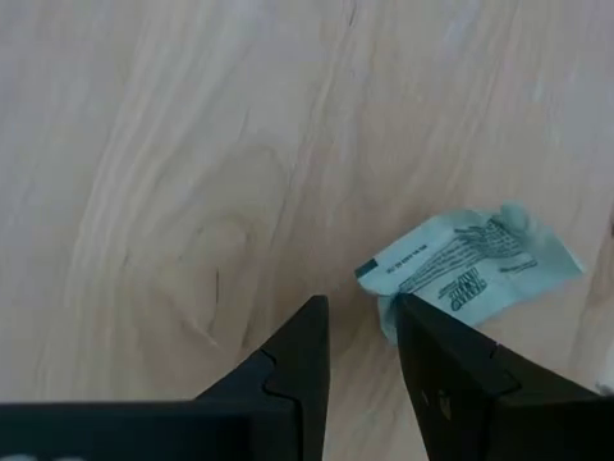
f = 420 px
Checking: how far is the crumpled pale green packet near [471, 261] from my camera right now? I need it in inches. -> 4.3 in
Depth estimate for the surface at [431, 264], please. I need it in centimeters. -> 10.8 cm
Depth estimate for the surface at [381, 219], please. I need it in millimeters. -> 114 mm
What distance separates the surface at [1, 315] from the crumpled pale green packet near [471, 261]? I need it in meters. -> 0.120 m
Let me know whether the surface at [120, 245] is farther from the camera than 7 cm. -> yes
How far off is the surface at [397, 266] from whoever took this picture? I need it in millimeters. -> 106 mm
